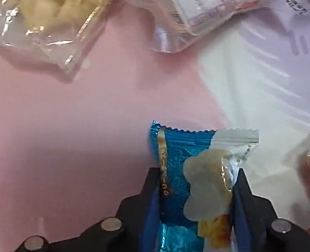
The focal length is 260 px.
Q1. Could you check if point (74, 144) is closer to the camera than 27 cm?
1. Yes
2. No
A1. 1. Yes

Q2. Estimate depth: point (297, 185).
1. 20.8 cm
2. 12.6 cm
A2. 2. 12.6 cm

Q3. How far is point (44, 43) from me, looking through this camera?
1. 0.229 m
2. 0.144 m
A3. 2. 0.144 m

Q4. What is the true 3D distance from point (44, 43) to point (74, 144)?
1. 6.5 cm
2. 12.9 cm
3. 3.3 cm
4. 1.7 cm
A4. 1. 6.5 cm

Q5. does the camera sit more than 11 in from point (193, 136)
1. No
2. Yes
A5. 1. No

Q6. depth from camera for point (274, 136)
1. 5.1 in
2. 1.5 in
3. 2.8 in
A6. 1. 5.1 in

